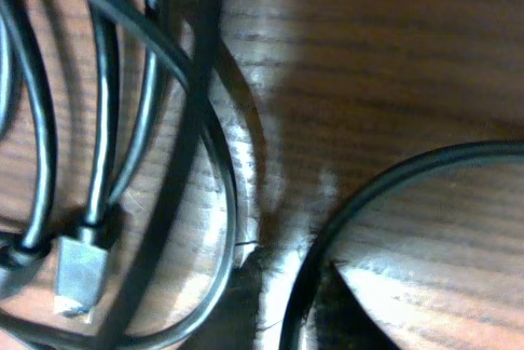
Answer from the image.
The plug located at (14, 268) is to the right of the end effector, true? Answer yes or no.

No

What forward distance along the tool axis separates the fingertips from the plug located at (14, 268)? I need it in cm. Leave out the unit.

0.7

